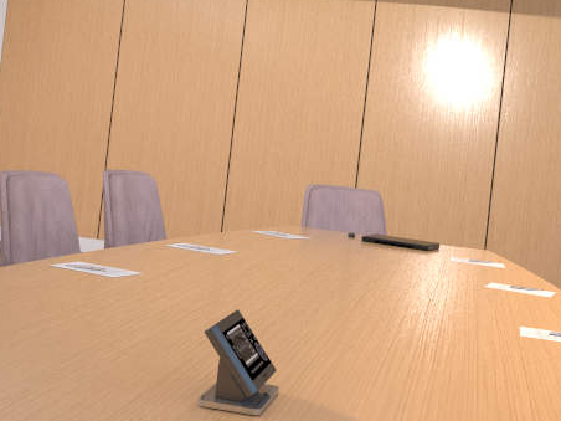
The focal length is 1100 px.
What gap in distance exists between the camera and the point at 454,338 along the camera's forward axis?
2.85 metres

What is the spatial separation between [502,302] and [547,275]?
5427 mm

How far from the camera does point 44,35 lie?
9.53 m

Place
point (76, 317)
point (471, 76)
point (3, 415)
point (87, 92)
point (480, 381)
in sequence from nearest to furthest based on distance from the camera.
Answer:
point (3, 415)
point (480, 381)
point (76, 317)
point (471, 76)
point (87, 92)

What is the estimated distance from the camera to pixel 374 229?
627cm

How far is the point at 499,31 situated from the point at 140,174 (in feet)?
14.6

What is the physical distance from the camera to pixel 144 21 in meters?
9.37

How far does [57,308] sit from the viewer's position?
2602 millimetres

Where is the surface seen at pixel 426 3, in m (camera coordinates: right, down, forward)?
(1.19, -1.70, 8.94)

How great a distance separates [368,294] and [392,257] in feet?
4.07

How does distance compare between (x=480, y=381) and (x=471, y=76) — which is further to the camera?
(x=471, y=76)

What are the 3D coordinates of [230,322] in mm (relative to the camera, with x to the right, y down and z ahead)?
(-88, 193, 1939)

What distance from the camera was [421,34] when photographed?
8968 millimetres

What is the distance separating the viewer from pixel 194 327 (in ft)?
8.45

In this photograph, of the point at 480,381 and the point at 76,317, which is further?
the point at 76,317

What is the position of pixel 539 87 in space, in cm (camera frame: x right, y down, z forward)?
(207, -98, 883)

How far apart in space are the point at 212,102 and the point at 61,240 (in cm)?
495

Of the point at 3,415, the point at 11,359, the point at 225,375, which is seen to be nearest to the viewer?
the point at 3,415

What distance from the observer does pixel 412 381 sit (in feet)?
7.44

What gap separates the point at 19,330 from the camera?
230cm

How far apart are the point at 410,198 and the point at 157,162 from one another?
85.3 inches

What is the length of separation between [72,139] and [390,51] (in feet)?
9.35

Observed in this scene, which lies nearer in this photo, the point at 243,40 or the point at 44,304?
the point at 44,304
